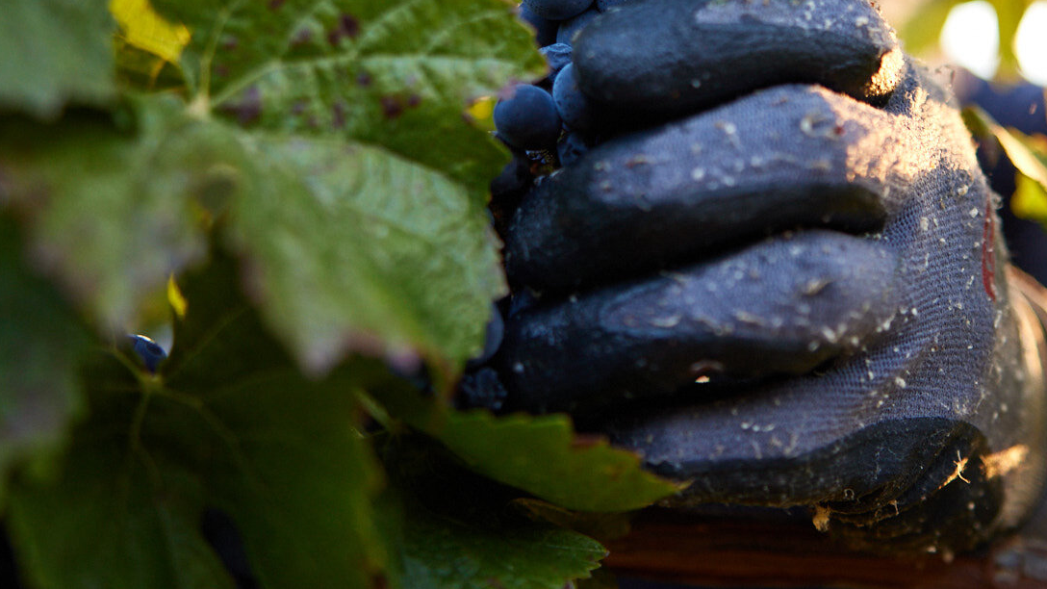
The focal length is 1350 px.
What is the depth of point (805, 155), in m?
0.237
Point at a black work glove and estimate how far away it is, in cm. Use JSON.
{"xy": [785, 273], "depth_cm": 23.3}
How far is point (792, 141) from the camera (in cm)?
23.6
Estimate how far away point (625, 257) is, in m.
0.234
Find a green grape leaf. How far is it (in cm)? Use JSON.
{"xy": [268, 216], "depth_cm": 19.6}
